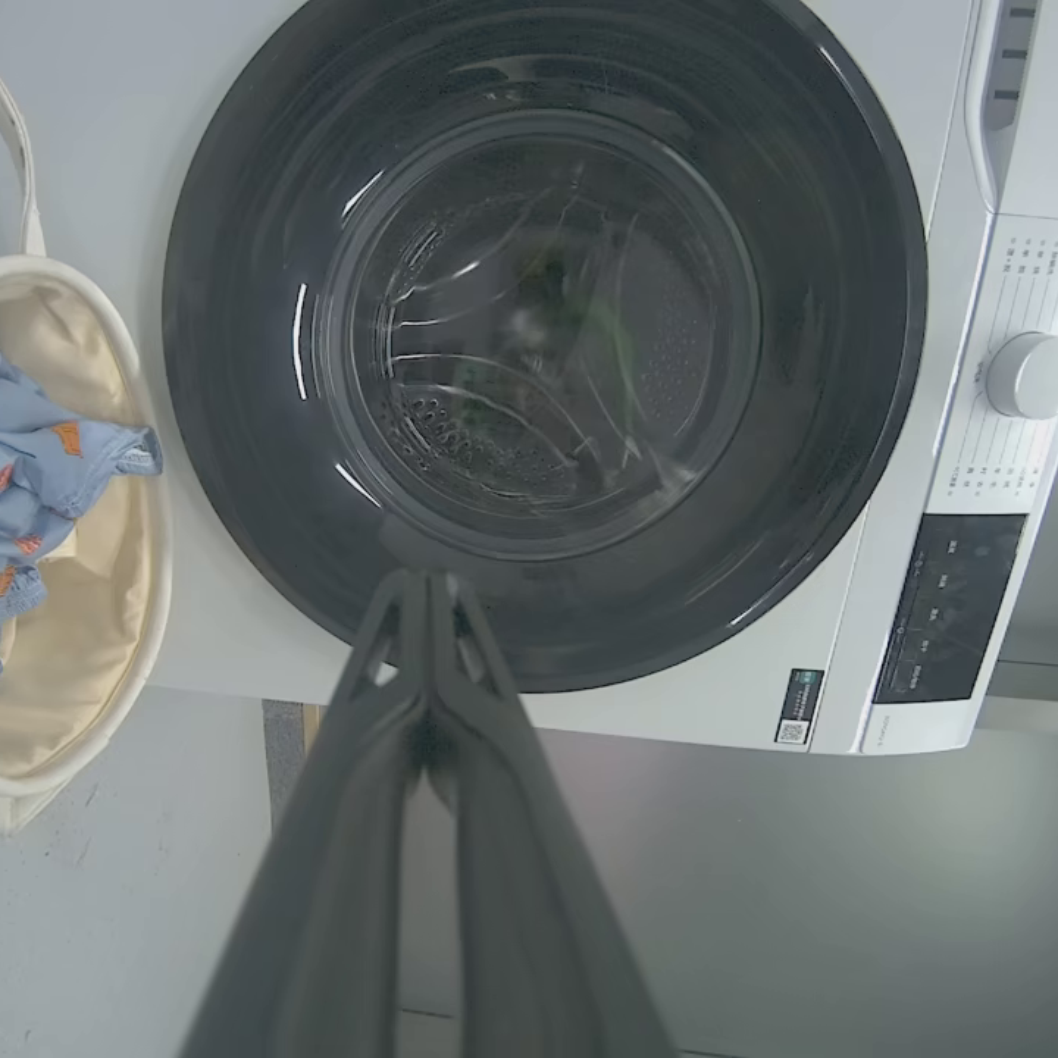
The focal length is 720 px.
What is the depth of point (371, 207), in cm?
49.3
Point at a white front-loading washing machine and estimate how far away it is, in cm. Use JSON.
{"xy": [603, 281], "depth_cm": 49.7}
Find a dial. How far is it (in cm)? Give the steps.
Pixel: (1033, 369)
Edges: (1027, 417), (1040, 333)
Span in the image = sqrt((1040 - 1027)^2 + (417 - 333)^2) = 85 px
True span ≈ 4.8 cm
Depth = focal length * true span / span in the image = 720 * 4.8 / 85 = 40.7 cm
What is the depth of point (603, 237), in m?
0.487
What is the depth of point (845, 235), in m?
0.427
